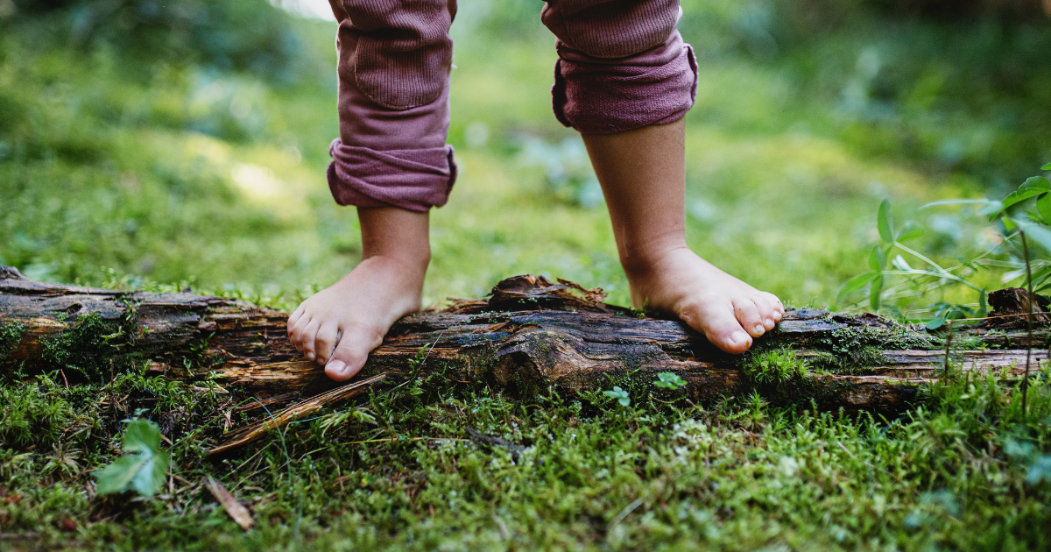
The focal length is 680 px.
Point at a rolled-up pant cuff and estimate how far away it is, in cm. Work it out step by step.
Location: (624, 88)
Edges: (552, 98), (697, 77)
Size in pixels = √((697 - 552)² + (98 - 77)²) = 147 px
True size ≈ 9.7 cm
Depth = focal length · true size / size in pixels = 680 · 9.7 / 147 = 44.9 cm
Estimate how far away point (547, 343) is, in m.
0.415
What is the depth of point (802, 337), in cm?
42.1
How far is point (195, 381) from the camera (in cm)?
42.7
